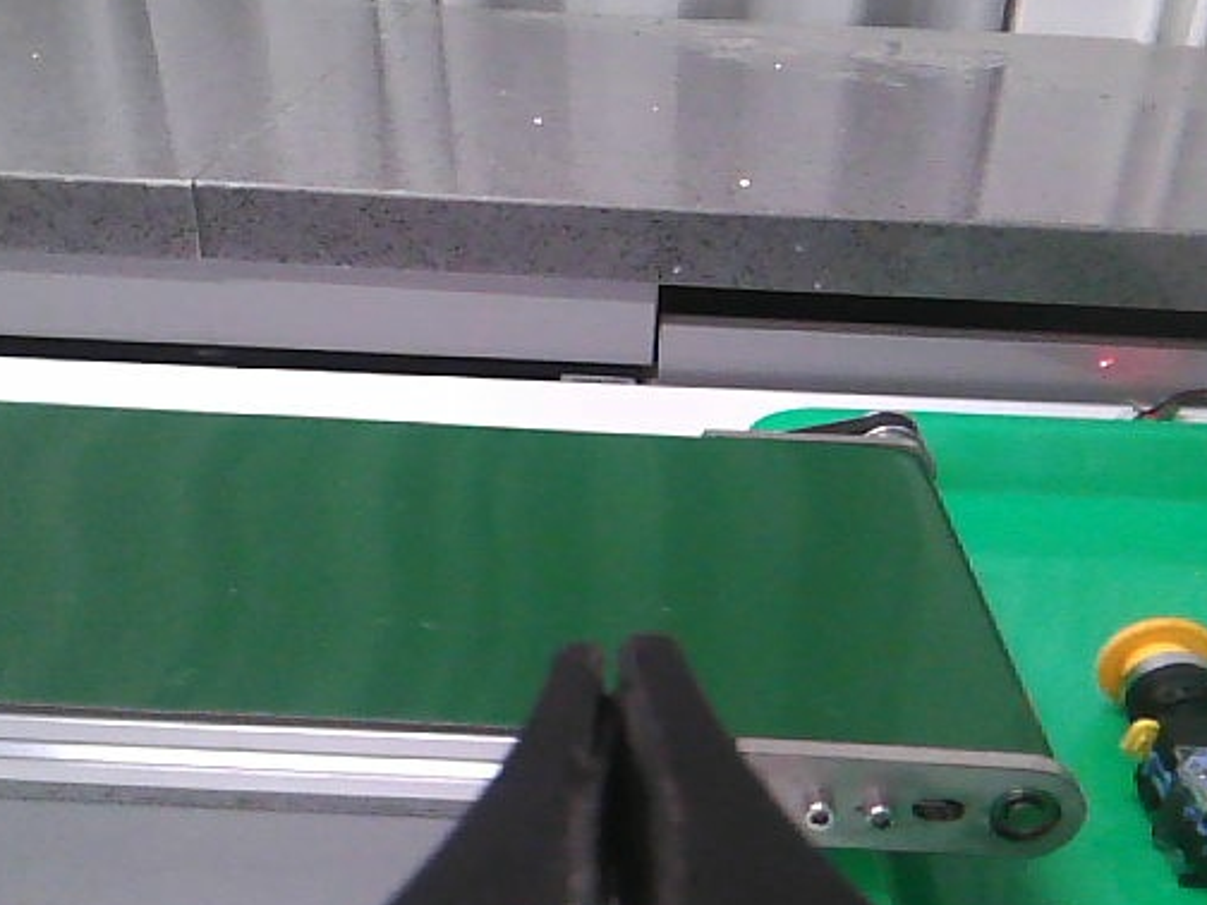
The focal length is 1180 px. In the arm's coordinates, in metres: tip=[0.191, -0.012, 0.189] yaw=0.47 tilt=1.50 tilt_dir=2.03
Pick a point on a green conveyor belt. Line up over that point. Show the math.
Green conveyor belt: pixel (405, 559)
Going straight down, the gripper lands: below the image
Offset right in the image ≈ -0.060 m
Offset up in the image ≈ 0.193 m
Image right, in the arm's axes = (cos(yaw), sin(yaw)) = (cos(0.47), sin(0.47)) = (0.892, 0.453)
Image up, in the arm's axes = (-sin(yaw), cos(yaw)) = (-0.453, 0.892)
Move = offset right × image right + offset up × image up = -0.060 × (0.892, 0.453) + 0.193 × (-0.453, 0.892) = (-0.141, 0.145) m
Target = tip + move = (0.191, -0.012) + (-0.141, 0.145) = (0.050, 0.133) m
Length of the move = √((-0.141)² + 0.145²) = 0.202 m
Lined up to begin with (within 0.02 m)? 0.202 ≥ 0.02, so no
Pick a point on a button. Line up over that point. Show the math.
Button: pixel (1201, 752)
Going straight down, the gripper lands: below the image
Offset right in the image ≈ 0.163 m
Offset up in the image ≈ 0.171 m
Image right, in the arm's axes = (cos(yaw), sin(yaw)) = (cos(0.47), sin(0.47)) = (0.892, 0.453)
Image up, in the arm's axes = (-sin(yaw), cos(yaw)) = (-0.453, 0.892)
Move = offset right × image right + offset up × image up = 0.163 × (0.892, 0.453) + 0.171 × (-0.453, 0.892) = (0.068, 0.226) m
Target = tip + move = (0.191, -0.012) + (0.068, 0.226) = (0.259, 0.214) m
Length of the move = √(0.068² + 0.226²) = 0.236 m
Lined up to begin with (within 0.02 m)? 0.236 ≥ 0.02, so no
